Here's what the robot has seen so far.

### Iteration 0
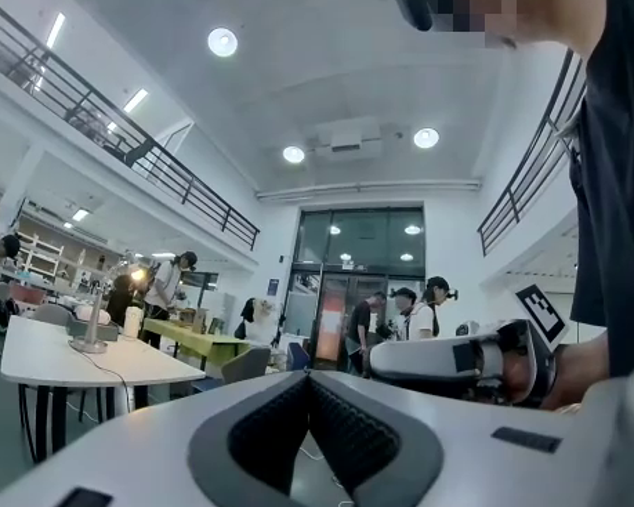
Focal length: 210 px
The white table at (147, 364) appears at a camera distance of 1.9 feet.
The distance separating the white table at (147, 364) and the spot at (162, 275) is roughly 6.7 feet.
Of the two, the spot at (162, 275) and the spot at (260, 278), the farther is the spot at (260, 278).
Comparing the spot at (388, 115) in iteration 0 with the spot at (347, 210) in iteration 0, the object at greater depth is the spot at (347, 210) in iteration 0.
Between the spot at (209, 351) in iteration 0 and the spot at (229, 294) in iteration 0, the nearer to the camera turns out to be the spot at (209, 351) in iteration 0.

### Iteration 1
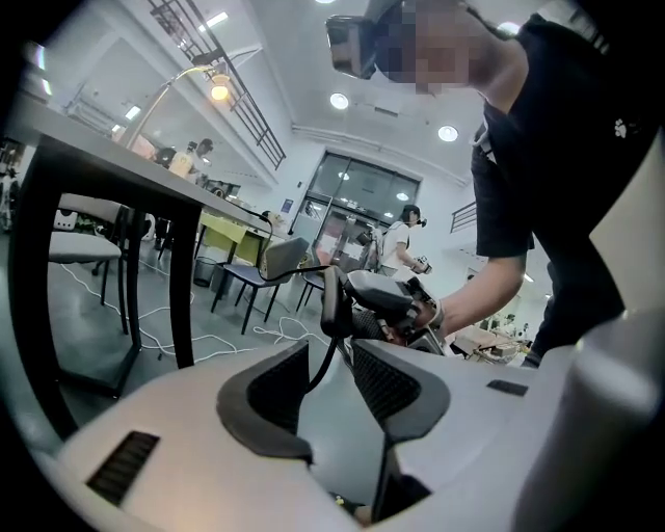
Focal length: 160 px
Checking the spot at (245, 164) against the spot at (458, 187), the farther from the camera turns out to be the spot at (458, 187).
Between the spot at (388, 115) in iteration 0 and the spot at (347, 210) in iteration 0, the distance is 8.8 feet.

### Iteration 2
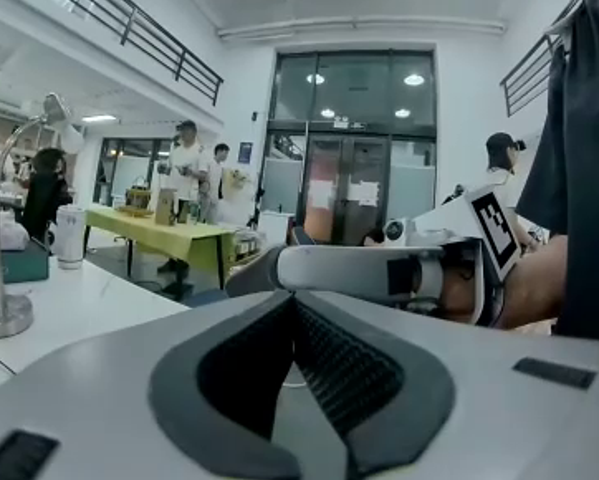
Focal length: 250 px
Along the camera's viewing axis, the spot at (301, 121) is 15.3 feet out.
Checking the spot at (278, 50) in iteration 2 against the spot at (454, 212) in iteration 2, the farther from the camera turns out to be the spot at (278, 50) in iteration 2.
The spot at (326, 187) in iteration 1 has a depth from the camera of 16.0 feet.
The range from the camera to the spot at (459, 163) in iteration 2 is 12.9 feet.
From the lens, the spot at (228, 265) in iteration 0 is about 19.6 feet away.
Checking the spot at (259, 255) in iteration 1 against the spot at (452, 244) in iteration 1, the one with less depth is the spot at (259, 255) in iteration 1.
